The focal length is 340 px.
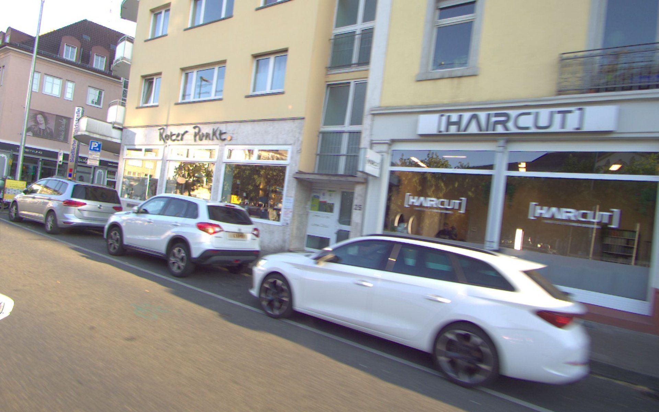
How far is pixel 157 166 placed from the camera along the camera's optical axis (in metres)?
18.2

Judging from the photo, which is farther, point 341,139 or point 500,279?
point 341,139

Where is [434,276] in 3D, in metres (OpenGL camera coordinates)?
(1.21, -0.69, -3.95)

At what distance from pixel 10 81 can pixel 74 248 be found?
28945 mm

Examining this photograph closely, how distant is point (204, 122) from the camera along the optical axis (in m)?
13.6

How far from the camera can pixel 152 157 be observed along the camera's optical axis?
1536cm

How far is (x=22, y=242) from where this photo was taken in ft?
26.3

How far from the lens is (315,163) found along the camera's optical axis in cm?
1159

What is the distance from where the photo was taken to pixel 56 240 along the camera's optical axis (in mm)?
8979

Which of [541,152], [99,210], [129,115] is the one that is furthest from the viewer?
[129,115]

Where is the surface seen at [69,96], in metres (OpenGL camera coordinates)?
(-26.11, 11.44, -33.83)

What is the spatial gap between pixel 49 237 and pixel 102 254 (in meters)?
2.81

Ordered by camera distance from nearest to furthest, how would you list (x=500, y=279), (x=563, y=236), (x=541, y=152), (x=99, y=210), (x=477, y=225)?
(x=500, y=279) → (x=541, y=152) → (x=99, y=210) → (x=563, y=236) → (x=477, y=225)

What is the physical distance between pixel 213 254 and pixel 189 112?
9.71 m

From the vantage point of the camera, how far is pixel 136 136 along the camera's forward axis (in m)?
16.2

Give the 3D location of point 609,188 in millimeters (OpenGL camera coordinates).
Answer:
(8922, 821, -10858)

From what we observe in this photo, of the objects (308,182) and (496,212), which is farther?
(308,182)

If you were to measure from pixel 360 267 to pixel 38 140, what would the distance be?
3491 cm

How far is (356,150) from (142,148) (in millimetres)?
10921

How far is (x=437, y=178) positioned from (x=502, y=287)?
10714 millimetres

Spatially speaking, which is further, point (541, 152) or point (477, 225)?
point (477, 225)

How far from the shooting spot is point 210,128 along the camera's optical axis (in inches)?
525

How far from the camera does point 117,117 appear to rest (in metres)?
16.7
